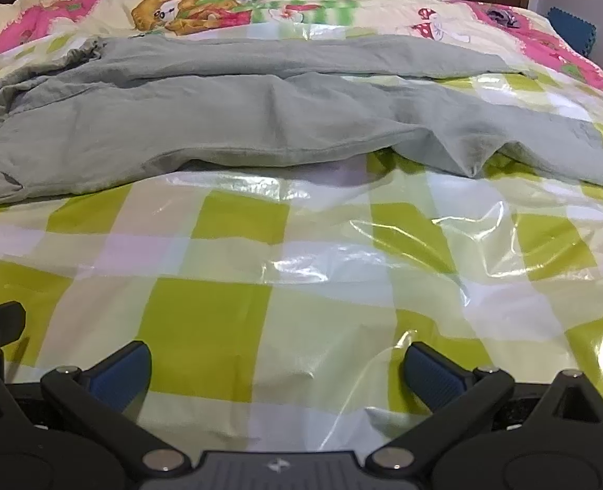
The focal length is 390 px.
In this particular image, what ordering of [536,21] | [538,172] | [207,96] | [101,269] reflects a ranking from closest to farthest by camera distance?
1. [101,269]
2. [538,172]
3. [207,96]
4. [536,21]

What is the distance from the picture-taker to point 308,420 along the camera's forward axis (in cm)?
13.3

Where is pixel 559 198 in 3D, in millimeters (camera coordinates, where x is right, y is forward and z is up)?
(219, 276, 40)

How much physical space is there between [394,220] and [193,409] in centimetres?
17.3

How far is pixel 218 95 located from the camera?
36.4 cm

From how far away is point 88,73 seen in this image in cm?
37.4

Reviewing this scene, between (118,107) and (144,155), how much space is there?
0.365 ft

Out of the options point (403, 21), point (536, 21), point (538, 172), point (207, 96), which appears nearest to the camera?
point (538, 172)

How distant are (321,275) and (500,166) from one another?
21.6 centimetres

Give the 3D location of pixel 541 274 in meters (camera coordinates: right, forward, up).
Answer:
(0.156, 0.218, -0.018)

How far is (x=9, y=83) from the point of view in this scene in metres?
0.343

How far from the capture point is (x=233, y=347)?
0.149 m

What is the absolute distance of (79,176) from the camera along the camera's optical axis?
0.259 m

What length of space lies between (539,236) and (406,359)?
0.171 meters

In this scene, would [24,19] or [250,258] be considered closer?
[250,258]

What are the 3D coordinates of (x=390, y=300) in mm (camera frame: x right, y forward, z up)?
(42, 180, -26)

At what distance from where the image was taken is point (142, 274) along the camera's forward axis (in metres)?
0.182

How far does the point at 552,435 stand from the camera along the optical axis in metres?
0.055

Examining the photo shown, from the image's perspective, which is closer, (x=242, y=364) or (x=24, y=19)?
(x=242, y=364)

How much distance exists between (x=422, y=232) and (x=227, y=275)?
0.426 feet

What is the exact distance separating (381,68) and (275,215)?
1.063ft

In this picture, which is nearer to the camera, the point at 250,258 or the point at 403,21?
the point at 250,258

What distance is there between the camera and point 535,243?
23.7 centimetres
